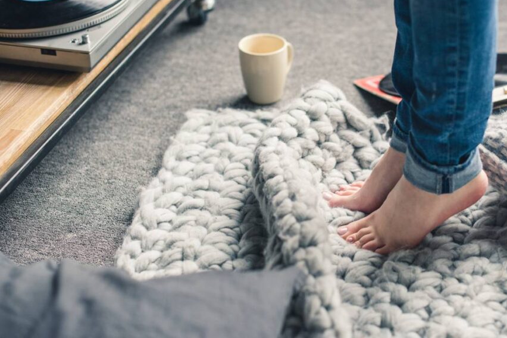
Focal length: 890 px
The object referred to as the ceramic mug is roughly 0.12 meters long.
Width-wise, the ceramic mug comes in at 0.08 meters.
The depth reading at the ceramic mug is 1.46 meters.
